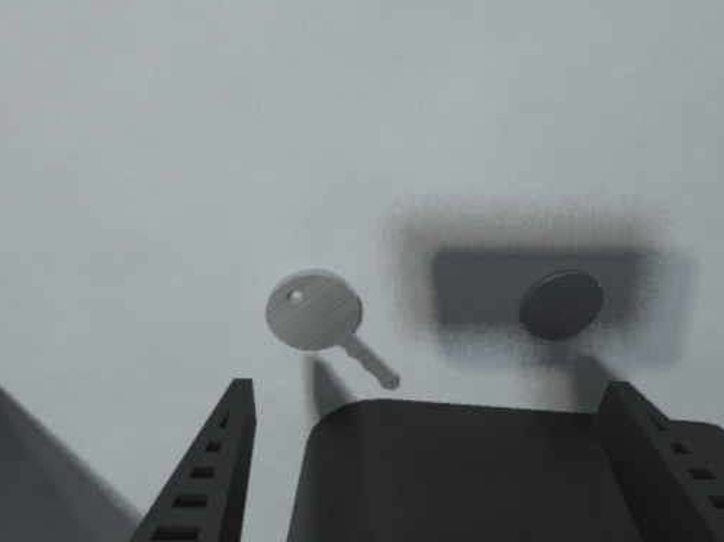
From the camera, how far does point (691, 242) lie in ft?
0.474

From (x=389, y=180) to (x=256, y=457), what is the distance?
0.099m

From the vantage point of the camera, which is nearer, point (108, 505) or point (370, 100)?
point (370, 100)

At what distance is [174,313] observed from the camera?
13.9 cm

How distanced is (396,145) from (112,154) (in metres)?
0.061

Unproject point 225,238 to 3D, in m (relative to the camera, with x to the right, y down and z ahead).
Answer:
(-0.033, -0.008, 0.129)

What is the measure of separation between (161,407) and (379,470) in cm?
6.5

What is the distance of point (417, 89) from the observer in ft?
0.381

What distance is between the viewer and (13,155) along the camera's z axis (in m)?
0.114

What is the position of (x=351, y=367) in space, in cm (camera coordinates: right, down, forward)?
(-0.3, 2.7, 15.5)

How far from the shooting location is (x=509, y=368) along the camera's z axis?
0.529 feet

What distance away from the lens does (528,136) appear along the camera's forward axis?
0.124 meters

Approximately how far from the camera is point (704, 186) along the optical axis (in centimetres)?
13.6

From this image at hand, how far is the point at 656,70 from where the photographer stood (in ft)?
0.393

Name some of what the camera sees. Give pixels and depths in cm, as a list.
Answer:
- key [322, 319]: 14.1 cm
- coin [560, 305]: 14.8 cm
- bin [476, 525]: 13.1 cm

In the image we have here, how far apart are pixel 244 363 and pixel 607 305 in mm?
101
